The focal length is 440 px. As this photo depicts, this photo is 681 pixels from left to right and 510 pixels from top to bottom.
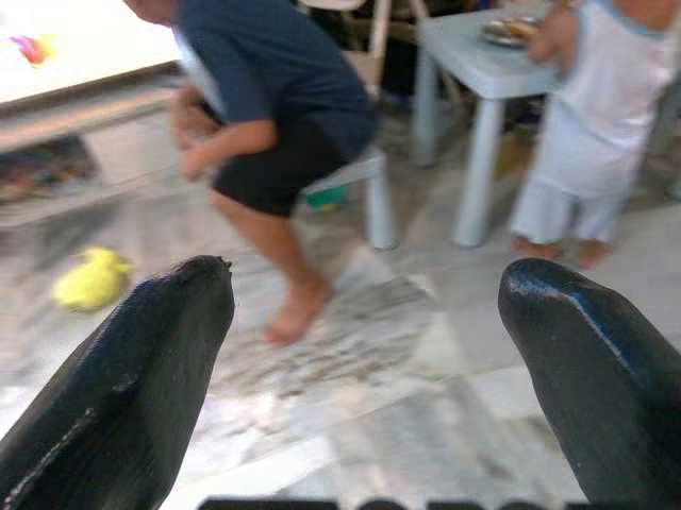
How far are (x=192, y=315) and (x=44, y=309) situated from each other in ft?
4.439

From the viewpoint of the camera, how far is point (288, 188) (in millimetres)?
900

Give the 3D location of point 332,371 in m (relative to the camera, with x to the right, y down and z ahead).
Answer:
(-0.022, 0.258, 0.958)

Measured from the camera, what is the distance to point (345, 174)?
1029 mm

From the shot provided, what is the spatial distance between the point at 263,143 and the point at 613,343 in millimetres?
814

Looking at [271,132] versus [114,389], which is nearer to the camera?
[114,389]

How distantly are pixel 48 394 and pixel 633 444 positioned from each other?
0.084 m

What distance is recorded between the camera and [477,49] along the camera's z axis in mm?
1050

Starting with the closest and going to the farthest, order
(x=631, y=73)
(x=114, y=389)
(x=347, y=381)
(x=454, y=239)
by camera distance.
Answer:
(x=114, y=389), (x=631, y=73), (x=347, y=381), (x=454, y=239)

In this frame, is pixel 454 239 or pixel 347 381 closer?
pixel 347 381

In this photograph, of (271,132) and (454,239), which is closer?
(271,132)

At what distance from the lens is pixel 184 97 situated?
3.327 feet

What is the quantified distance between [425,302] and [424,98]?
659 mm

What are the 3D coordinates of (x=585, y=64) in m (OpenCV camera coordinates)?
(0.437, -0.342, 0.779)

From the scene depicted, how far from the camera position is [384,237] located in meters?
1.186

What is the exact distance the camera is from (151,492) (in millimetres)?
68

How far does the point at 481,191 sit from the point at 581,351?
1051mm

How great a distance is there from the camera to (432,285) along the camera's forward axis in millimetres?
1109

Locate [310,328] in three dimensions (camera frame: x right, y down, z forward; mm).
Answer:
(-77, 179, 1045)

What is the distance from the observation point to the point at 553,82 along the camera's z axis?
2.822ft

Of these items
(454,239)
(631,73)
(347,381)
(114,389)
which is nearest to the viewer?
(114,389)

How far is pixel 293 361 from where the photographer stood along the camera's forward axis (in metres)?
0.984
